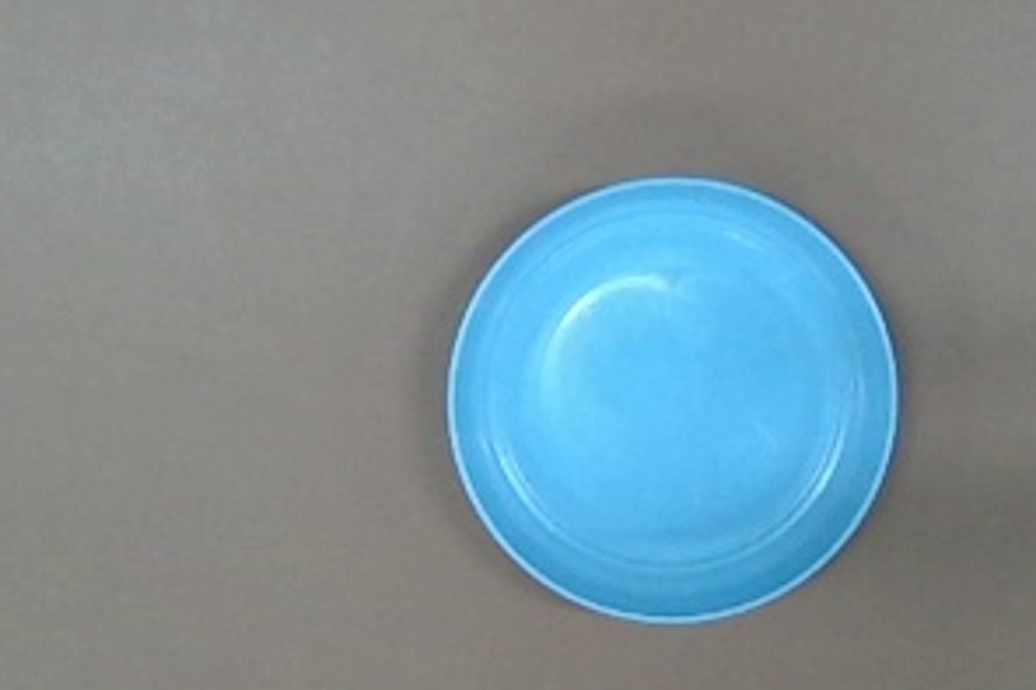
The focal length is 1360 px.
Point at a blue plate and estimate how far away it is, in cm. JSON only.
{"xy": [673, 401], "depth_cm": 62.5}
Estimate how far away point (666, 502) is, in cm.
62.8
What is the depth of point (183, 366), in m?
0.628
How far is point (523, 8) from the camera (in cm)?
61.8
